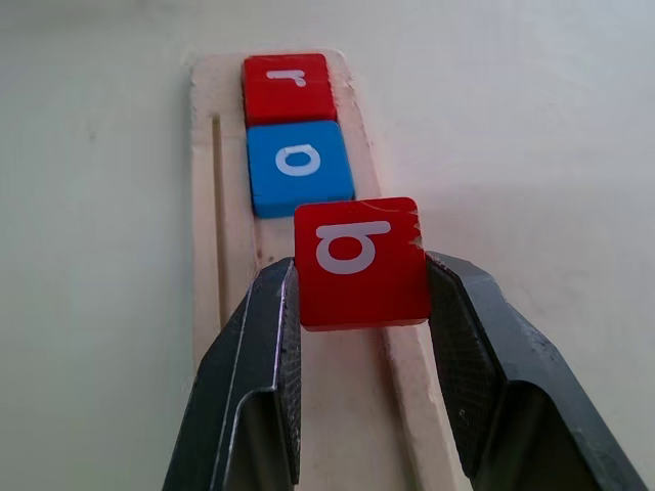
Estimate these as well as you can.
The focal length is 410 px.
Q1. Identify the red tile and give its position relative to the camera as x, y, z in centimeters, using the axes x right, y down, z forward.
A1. (0.9, 0.3, 9.4)

